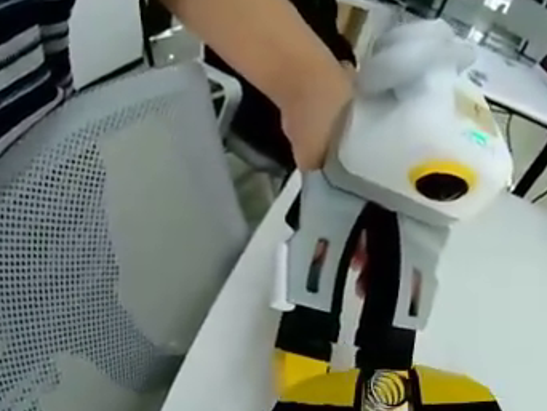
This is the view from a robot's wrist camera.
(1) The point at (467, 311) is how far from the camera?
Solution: 29 cm
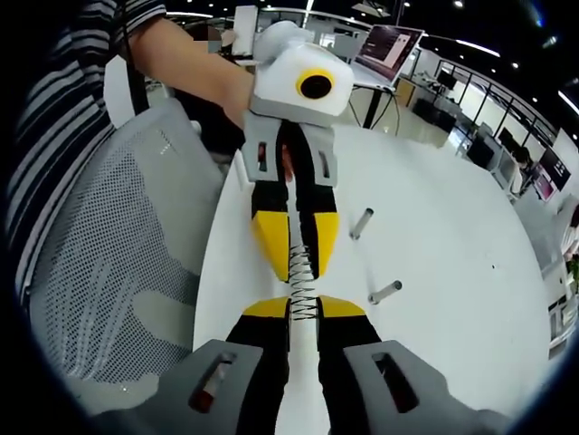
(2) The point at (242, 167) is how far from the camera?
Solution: 13 cm
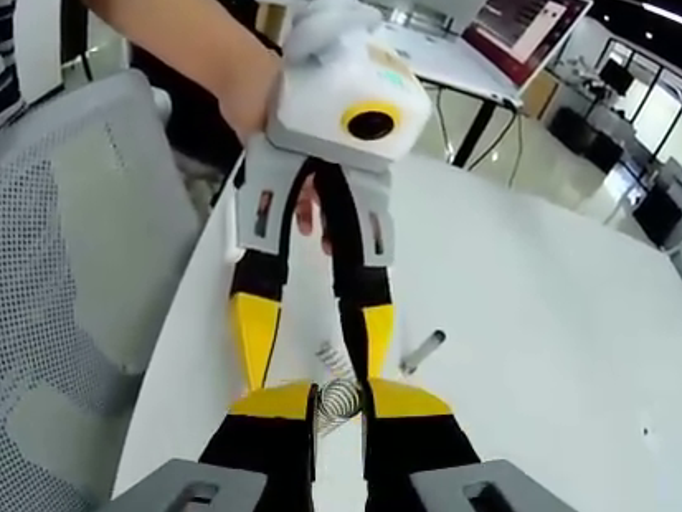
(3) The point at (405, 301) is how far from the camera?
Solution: 35 cm
